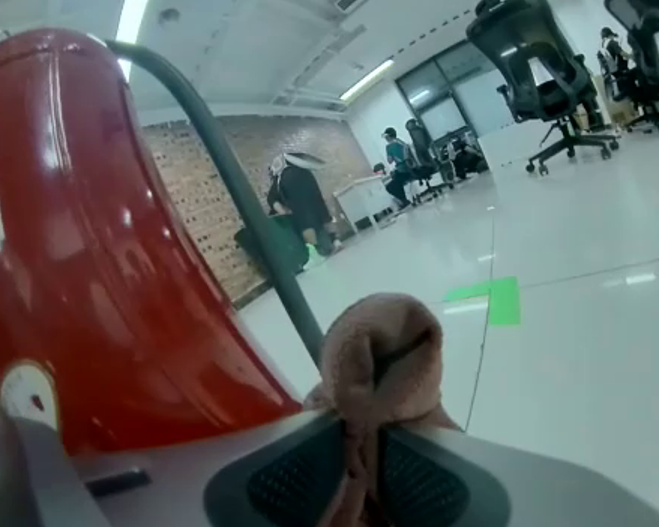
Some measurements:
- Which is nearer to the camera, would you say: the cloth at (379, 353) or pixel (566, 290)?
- the cloth at (379, 353)
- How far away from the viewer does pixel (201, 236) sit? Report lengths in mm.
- 2344 millimetres
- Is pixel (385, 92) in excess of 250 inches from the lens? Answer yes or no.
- no
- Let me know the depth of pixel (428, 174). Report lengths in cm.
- 301.2 centimetres
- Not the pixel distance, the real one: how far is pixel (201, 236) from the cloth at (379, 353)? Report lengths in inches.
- 105.3 inches
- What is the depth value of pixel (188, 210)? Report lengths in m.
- 2.313 metres
